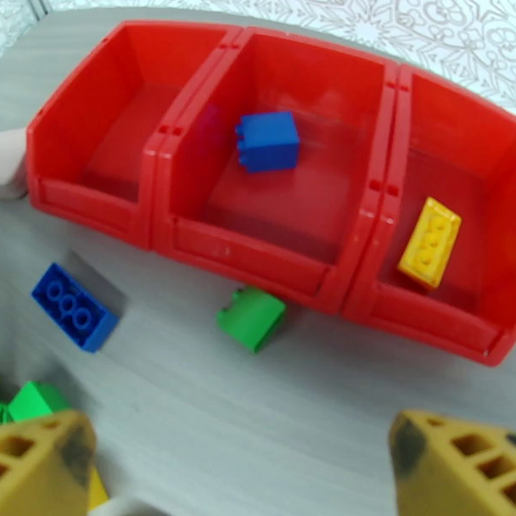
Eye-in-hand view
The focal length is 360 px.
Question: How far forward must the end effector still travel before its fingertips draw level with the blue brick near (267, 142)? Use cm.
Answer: 19.2

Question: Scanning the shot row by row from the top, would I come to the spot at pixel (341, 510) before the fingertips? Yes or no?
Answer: no

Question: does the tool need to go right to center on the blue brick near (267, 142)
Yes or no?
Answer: yes

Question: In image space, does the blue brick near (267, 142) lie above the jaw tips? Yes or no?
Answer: yes

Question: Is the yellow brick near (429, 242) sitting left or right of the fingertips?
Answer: right

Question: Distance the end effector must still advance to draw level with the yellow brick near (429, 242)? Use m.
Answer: 0.149

